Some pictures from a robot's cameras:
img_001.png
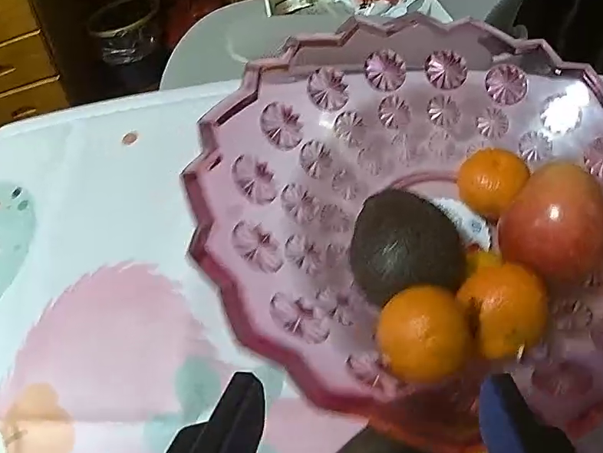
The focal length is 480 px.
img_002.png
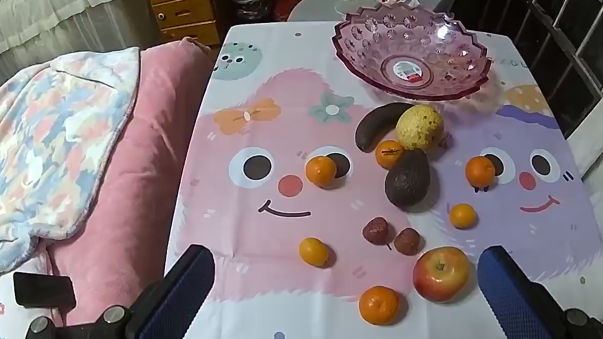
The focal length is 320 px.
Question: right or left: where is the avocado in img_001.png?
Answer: right

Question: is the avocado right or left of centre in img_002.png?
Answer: right

